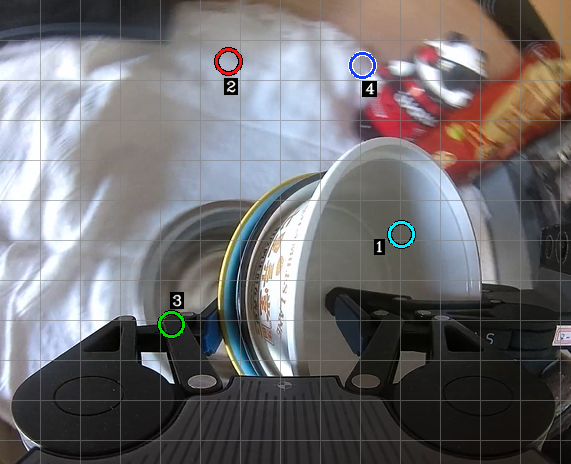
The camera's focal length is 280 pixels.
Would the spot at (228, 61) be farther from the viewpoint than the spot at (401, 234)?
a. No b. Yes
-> b
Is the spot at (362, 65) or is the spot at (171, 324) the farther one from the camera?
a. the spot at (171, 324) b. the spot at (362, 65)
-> b
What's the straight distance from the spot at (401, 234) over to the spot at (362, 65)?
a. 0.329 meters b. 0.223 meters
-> a
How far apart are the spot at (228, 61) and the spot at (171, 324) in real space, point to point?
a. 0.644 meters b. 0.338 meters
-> b
